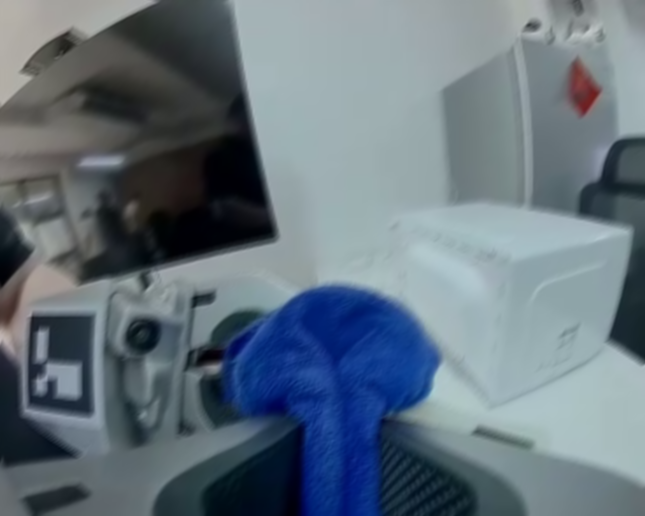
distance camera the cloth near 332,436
3 inches.
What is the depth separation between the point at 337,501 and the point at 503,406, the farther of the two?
10 inches.
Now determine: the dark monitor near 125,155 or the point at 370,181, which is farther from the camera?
The point at 370,181.
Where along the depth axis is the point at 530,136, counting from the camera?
25 inches.
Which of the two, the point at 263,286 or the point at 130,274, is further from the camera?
The point at 130,274.
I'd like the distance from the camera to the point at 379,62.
41 inches.
